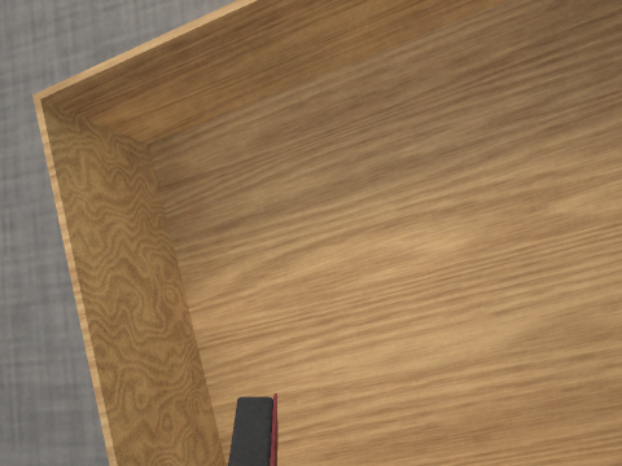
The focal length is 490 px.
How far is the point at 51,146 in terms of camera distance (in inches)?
7.48

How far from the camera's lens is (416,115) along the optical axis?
0.231m

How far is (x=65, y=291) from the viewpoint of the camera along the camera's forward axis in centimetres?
27.8

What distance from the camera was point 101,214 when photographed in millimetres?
208

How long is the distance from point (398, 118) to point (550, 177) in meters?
0.071

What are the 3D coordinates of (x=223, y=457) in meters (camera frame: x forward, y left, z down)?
(0.244, 0.044, 0.112)

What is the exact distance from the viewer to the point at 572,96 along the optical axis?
215 mm

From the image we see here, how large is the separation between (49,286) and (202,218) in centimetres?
10.6

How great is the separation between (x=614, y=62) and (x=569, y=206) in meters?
0.063

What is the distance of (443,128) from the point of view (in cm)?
22.8

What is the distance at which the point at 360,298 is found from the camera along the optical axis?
0.232m

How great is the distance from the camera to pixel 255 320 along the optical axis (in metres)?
0.245

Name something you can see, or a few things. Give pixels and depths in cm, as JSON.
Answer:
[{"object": "bin", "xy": [391, 228], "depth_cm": 23.1}]

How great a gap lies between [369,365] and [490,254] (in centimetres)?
7.4

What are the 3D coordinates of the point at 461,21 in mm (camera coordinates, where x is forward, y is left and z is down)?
(228, -69, -97)
